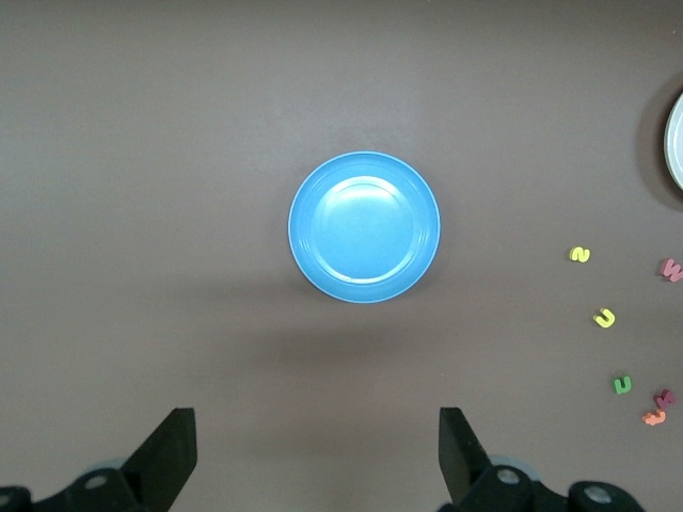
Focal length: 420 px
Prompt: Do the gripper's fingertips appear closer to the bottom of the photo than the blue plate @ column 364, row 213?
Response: Yes.

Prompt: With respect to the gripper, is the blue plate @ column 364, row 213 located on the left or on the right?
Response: Right.

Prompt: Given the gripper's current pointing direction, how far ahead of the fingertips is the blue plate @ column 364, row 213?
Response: 0.396 meters.

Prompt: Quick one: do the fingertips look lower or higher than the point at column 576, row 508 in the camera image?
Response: Higher.

